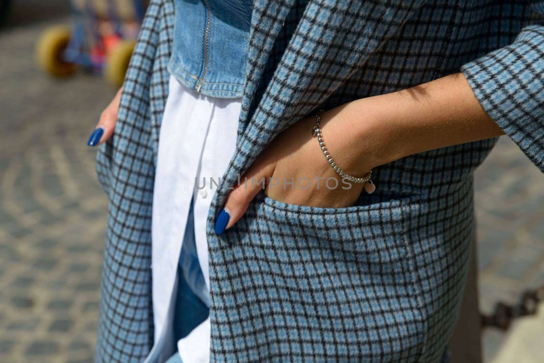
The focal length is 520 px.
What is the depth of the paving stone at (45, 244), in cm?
292.0
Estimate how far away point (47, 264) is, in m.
2.777
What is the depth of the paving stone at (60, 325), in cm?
240.4
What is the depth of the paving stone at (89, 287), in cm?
261.7
